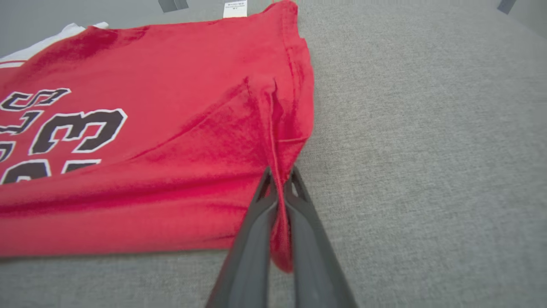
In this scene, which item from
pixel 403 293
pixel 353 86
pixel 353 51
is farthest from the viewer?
pixel 353 51

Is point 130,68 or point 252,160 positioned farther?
point 130,68

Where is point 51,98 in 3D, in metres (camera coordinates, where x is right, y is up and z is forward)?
(-0.201, 0.050, 0.181)

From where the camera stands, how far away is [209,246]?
110 millimetres

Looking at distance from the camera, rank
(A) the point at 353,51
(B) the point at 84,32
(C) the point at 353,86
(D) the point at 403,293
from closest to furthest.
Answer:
(D) the point at 403,293 → (C) the point at 353,86 → (A) the point at 353,51 → (B) the point at 84,32

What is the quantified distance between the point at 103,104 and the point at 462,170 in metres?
0.262

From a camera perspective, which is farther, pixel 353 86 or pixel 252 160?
pixel 353 86

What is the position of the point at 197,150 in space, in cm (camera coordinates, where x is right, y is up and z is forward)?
(-4.6, 0.2, 12.8)

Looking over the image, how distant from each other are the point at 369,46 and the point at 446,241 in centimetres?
16.8

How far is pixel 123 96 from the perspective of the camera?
6.86 inches

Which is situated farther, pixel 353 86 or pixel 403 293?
pixel 353 86

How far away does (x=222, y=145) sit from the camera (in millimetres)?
125

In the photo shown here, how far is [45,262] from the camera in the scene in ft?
0.374

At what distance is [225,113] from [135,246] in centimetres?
8.7

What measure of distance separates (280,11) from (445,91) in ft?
0.579

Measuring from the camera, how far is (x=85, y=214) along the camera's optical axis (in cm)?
11.7

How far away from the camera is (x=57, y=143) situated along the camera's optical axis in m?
0.150

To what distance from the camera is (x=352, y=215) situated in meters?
0.112

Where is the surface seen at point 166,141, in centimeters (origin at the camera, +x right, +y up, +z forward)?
(-6.8, 0.8, 13.4)

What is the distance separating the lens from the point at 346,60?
0.182 meters

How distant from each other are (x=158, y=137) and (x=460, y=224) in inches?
7.26

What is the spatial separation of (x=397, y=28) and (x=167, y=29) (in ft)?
0.822

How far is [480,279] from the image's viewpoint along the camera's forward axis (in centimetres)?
9.3
